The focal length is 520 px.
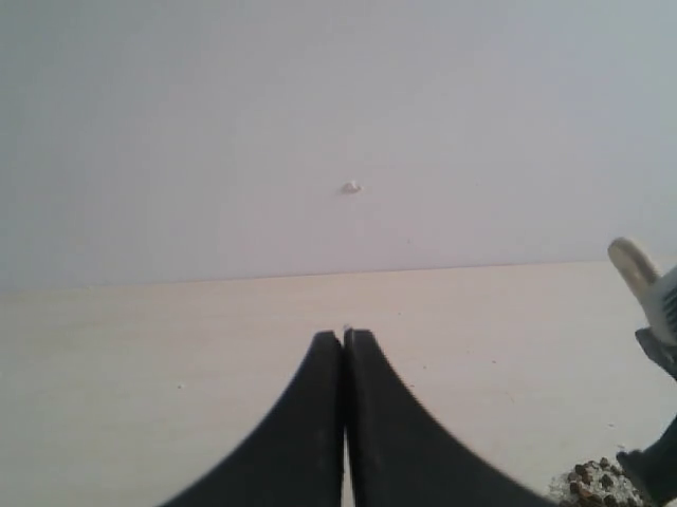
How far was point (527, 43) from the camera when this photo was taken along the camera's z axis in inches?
25.23

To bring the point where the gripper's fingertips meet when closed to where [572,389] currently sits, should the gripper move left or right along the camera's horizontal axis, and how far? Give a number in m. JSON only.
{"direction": "right", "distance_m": 0.221}

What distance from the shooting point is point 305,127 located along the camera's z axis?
635 millimetres

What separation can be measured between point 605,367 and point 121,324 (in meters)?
0.52

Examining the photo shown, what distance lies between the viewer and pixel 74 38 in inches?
21.83

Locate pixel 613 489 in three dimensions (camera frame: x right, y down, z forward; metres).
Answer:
(0.202, 0.190, 0.384)

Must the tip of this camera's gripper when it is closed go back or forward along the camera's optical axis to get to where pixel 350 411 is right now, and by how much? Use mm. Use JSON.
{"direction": "back", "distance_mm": 25}

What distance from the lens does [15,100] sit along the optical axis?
1.866 feet

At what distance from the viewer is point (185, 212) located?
0.65 m

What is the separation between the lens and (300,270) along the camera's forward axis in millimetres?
715

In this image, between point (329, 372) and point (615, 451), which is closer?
point (329, 372)

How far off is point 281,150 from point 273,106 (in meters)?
0.06

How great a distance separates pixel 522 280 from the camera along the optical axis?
0.72 m

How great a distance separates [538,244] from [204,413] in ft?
1.75

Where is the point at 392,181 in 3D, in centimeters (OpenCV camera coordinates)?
(7.5, -6.5, 68.5)

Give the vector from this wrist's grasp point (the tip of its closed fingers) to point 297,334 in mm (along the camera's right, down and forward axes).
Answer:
(-44, 83, 455)

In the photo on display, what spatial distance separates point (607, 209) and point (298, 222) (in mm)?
449

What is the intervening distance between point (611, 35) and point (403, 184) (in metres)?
0.31

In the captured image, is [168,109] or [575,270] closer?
[168,109]

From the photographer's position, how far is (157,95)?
59.1cm

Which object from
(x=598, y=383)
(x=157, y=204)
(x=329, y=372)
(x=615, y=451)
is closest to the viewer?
(x=329, y=372)

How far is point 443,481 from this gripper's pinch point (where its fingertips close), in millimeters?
58

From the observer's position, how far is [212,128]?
24.26 inches

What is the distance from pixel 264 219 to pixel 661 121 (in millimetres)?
554

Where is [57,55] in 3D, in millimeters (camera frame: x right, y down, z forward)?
(-295, -185, 558)

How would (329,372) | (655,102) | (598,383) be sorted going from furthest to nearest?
(655,102) > (598,383) > (329,372)

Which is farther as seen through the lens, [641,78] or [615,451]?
[641,78]
